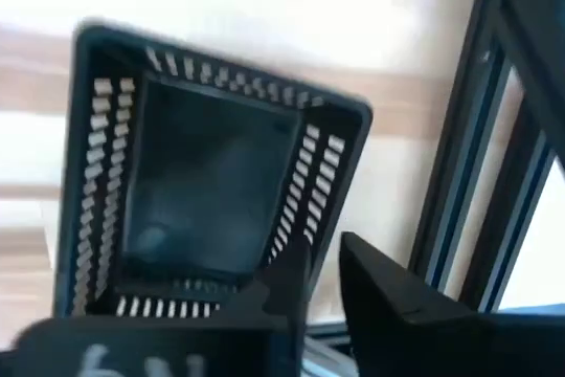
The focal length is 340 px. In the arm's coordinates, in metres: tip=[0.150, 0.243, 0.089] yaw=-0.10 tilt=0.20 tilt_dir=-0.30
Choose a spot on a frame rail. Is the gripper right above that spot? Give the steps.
Frame rail: at (474, 136)
Spot straight below the gripper: (279, 166)
Gap right in the image ≈ 0.123 m
Gap up in the image ≈ 0.010 m
Image right, in the arm's axes = (cos(yaw), sin(yaw)) = (cos(-0.10), sin(-0.10)) = (0.995, -0.100)
Image up, in the arm's axes = (-sin(yaw), cos(yaw)) = (0.100, 0.995)
Move = gap right * image right + gap up * image up = 0.123 * (0.995, -0.100) + 0.010 * (0.100, 0.995) = (0.123, -0.002) m
New position = tip + move = (0.150, 0.243) + (0.123, -0.002) = (0.273, 0.241) m
Distance to move = sqrt(0.123^2 + (-0.002)^2) = 0.123 m
Lined up (within 0.02 m)? 0.123 >= 0.02, so no
